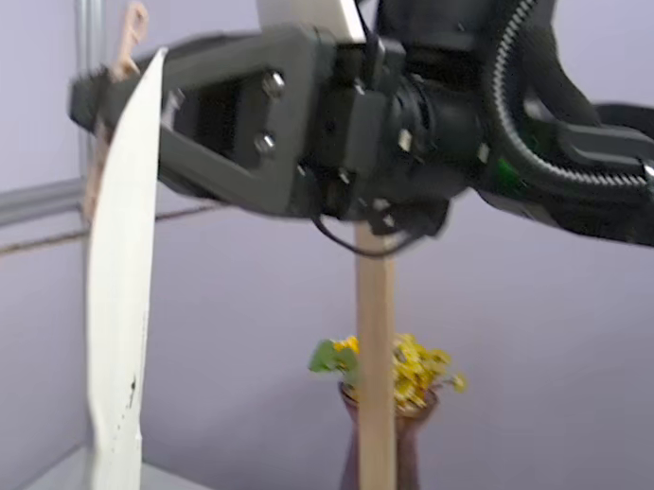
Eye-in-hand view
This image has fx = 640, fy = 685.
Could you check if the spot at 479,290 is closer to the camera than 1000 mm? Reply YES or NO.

YES

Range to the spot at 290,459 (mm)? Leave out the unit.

930

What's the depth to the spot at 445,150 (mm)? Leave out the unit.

322

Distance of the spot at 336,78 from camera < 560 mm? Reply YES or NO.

YES

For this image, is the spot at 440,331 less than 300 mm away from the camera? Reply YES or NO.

NO

